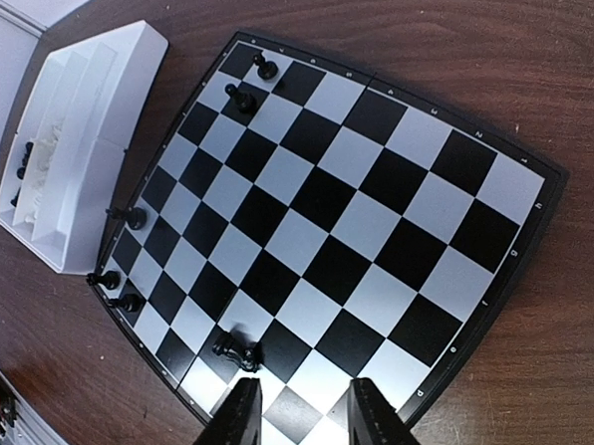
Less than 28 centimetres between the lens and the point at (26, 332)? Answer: No.
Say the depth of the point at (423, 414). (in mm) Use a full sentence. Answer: Seen from the camera, the point at (423, 414) lies at a depth of 166 millimetres.
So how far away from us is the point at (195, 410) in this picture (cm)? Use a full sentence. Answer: The range from the camera to the point at (195, 410) is 22.0 centimetres.
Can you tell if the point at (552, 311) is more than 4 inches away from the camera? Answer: Yes.
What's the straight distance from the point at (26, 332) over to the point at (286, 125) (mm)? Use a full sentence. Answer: The point at (286, 125) lies at a distance from the point at (26, 332) of about 461 millimetres.
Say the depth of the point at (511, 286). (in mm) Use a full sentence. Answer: Along the camera's viewing axis, the point at (511, 286) is 159 millimetres out.
